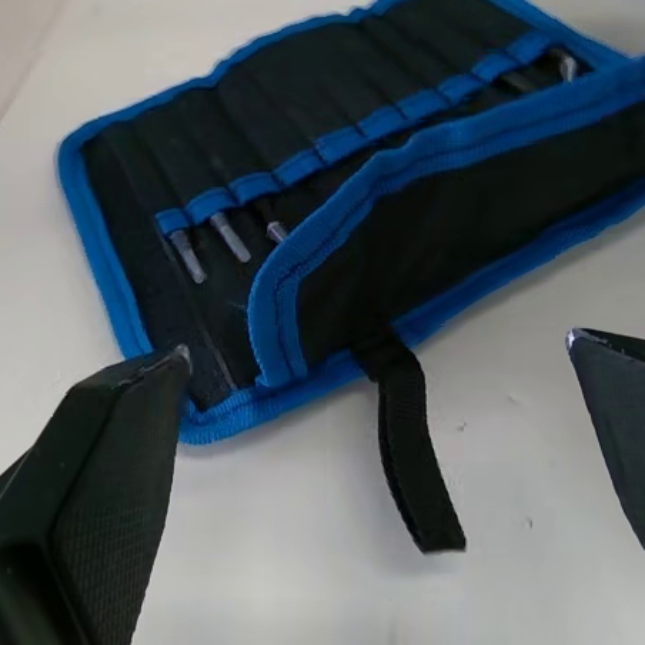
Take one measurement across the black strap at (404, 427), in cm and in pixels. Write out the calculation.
Physical span ≈ 5.7 cm
Endpoints: (383, 340), (436, 552)
Span in the image = sqrt((436 - 383)^2 + (552 - 340)^2) = 219 px
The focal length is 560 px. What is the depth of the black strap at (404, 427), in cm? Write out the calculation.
Depth = focal length * physical span / span in the image = 560 * 5.7 / 219 = 14.6 cm
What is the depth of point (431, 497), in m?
0.137
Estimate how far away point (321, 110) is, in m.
0.217
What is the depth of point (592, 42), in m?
0.221
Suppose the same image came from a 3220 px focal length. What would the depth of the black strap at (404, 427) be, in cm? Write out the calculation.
Depth = focal length * physical span / span in the image = 3220 * 5.7 / 219 = 83.8 cm
